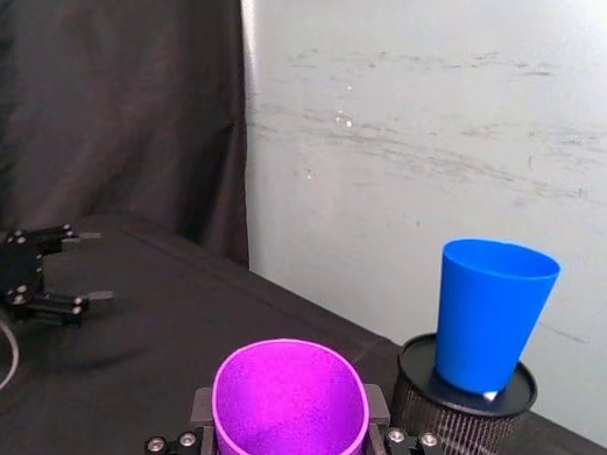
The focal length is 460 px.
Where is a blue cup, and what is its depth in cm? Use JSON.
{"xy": [496, 283], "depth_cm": 24.3}
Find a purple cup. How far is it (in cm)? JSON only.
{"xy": [290, 405], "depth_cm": 17.2}
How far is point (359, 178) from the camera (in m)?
0.811
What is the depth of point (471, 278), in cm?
25.1
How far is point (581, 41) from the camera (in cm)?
52.2
